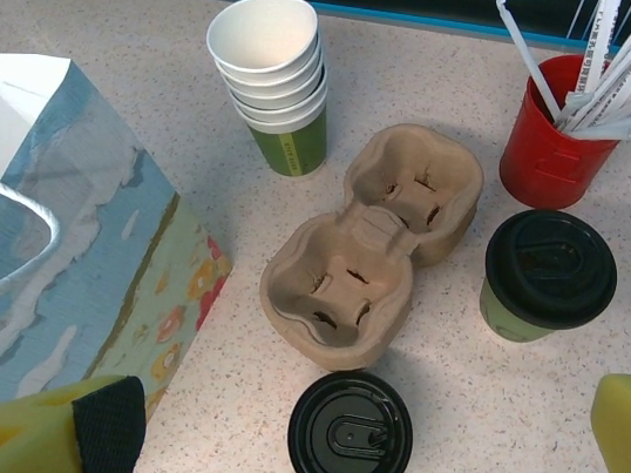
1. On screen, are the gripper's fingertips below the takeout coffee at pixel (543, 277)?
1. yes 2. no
1
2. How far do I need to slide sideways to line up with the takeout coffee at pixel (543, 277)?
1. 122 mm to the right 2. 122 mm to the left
1
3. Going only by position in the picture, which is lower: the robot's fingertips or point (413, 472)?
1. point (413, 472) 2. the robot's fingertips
1
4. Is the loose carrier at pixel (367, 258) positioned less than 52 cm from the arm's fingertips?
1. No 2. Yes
2
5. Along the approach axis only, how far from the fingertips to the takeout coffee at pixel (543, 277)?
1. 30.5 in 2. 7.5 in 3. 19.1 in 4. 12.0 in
2
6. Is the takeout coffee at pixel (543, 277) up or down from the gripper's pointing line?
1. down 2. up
1
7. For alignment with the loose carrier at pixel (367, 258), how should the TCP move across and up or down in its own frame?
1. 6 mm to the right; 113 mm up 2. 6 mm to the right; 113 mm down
2
